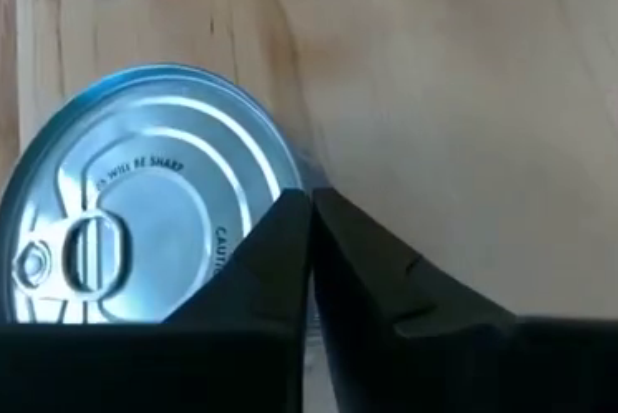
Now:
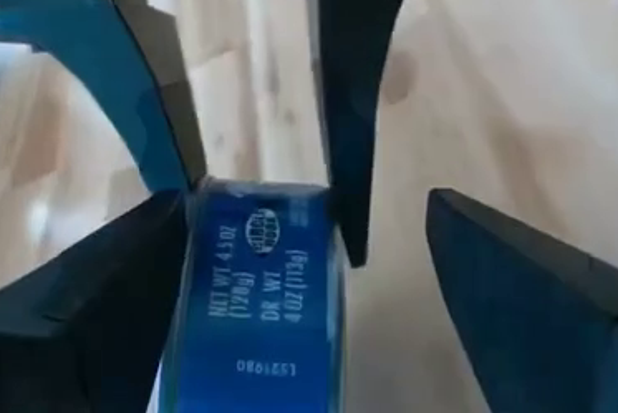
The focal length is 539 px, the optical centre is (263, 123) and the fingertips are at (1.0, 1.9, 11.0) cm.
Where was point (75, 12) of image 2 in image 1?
out of view
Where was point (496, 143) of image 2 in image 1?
[269, 47]
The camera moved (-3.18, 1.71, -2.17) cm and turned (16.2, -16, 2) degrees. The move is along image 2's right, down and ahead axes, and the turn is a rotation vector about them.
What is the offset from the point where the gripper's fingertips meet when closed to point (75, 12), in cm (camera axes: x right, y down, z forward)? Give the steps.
Same point in image 1: out of view, so can't triangulate
Estimated depth ≈ 10.9 cm
Right of the camera = (x − centre x) × depth / focal length = (75 − 263) × 10.9 / 539 = -3.8 cm
Down from the camera = (y − centre y) × depth / focal length = (12 − 123) × 10.9 / 539 = -2.2 cm
From the fingertips = (right, down, depth) − fingertips = (-3.8, -2.2, 10.9) − (1.0, 1.9, 11.0) = (-4.8, -4.1, -0.1) cm
Is that point where the fingertips would close? no
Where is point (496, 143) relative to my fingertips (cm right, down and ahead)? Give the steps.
Same point in image 1: (269, 47)
Lens distortion: small
With the camera's turn undone = (269, 47) rotated by (-16.2, 16, -2) degrees = (425, 199)
Parallax in x = 425 − 496 = -71 px
Pixels from centre = 425 − 263 = 162 px
Depth = (focal length × move right − pixels from centre × move ahead) / parallax = (539 × (-3.18) − 162 × (-2.17)) / (-71) = (-1714.02 − (-351.54)) / (-71) = -1362.48 / (-71) = 19.2 cm
Right of the camera = (x − centre x) × depth / focal length = (496 − 263) × 19.2 / 539 = 8.3 cm
Down from the camera = (y − centre y) × depth / focal length = (143 − 123) × 19.2 / 539 = 0.7 cm
From the fingertips = (right, down, depth) − fingertips = (8.3, 0.7, 19.2) − (1.0, 1.9, 11.0) = (7.3, -1.2, 8.2) cm
Is that point where the fingertips would close? no
